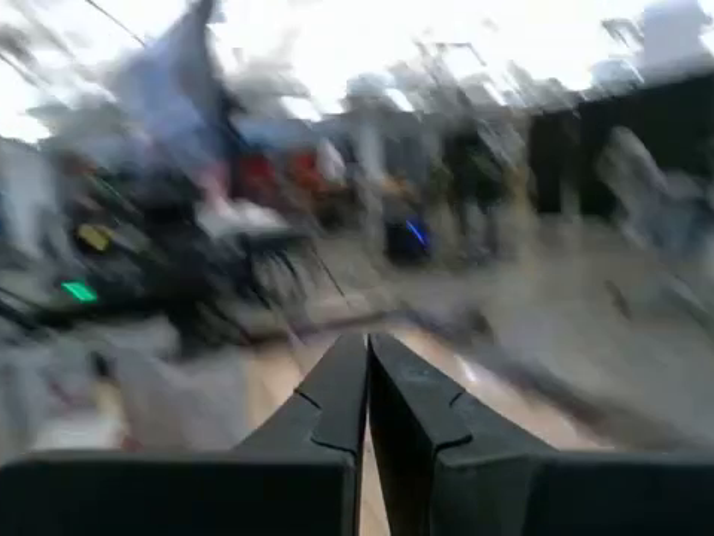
The z-distance from the camera to the surface at (393, 477) is 0.08m.
The camera is separated from the surface at (713, 195) by 3.07m.
Looking through the camera, the surface at (377, 480) is about 0.42m away.
The surface at (451, 247) is at a depth of 4.84m.
distance from the surface at (377, 480) to the surface at (693, 466) is roughly 0.42m
Of the surface at (640, 188) and the surface at (693, 466), the camera is closer to the surface at (693, 466).
Along the camera's viewing axis, the surface at (432, 231) is 4.82m out.
The real-world distance between the surface at (640, 188) and the surface at (451, 247) is approximately 1.80m.
